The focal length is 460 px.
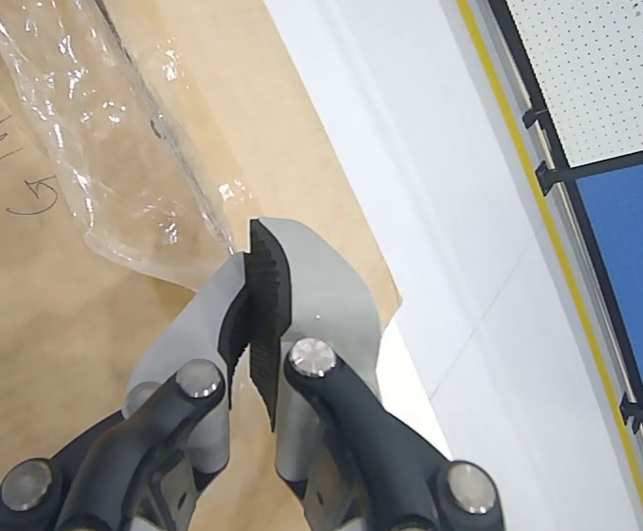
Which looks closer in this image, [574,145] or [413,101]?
[413,101]

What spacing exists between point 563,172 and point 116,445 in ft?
8.165

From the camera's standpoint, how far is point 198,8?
18.7 centimetres

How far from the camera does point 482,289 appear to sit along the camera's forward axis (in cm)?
182.7

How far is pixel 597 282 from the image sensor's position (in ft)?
7.974

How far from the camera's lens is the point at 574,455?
7.341ft

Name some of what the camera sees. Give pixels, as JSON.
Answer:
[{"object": "clear tape", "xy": [55, 42]}]

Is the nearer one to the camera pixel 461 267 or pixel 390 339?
pixel 390 339

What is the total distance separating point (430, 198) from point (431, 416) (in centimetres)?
115.6

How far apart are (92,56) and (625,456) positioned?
319.2 centimetres

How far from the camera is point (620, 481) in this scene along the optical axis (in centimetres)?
256.6

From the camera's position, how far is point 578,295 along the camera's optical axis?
2.369 meters

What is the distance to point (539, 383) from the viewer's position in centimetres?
206.7

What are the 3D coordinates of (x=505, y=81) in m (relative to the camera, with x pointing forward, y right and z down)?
(2.079, 0.821, -0.805)

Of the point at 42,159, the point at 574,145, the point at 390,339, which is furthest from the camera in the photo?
the point at 574,145

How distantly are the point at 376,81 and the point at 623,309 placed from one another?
1809mm

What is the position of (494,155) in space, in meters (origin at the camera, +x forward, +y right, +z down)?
(1.973, 0.720, -0.440)

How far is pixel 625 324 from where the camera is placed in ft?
8.074
